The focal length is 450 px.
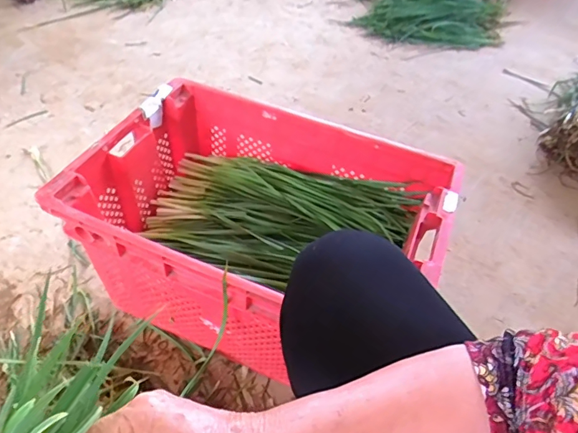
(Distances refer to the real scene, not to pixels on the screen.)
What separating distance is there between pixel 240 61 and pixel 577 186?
1205mm

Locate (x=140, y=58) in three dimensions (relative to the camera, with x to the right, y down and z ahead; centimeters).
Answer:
(-56.1, -59.9, 168.4)

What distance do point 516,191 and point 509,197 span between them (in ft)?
0.126

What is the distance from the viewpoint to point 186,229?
0.911 meters

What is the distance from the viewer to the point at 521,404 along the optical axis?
1.011 ft

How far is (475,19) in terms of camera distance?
197.4 centimetres

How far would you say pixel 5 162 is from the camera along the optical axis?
4.000 ft

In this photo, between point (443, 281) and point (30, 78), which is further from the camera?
point (30, 78)

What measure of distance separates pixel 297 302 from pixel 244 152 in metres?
0.609

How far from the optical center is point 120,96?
146.7 cm

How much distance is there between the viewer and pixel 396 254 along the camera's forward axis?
1.474ft

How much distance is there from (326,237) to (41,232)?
875 mm

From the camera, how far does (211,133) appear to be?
3.338 feet

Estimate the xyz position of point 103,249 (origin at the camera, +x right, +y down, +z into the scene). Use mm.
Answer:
(-299, 53, 718)

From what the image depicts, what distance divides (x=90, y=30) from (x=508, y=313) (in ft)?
5.921

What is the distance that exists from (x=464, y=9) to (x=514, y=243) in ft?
4.319

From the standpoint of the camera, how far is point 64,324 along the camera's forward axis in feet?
2.942

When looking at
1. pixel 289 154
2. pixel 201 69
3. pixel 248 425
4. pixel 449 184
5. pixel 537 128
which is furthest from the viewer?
pixel 201 69

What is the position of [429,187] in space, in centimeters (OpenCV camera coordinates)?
(27.5, -5.7, 87.7)

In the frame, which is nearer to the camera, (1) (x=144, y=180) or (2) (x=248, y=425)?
(2) (x=248, y=425)

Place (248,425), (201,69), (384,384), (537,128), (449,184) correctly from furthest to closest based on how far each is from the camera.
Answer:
1. (201,69)
2. (537,128)
3. (449,184)
4. (384,384)
5. (248,425)

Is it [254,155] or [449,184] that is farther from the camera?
[254,155]

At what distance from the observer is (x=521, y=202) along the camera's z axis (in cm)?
124.7
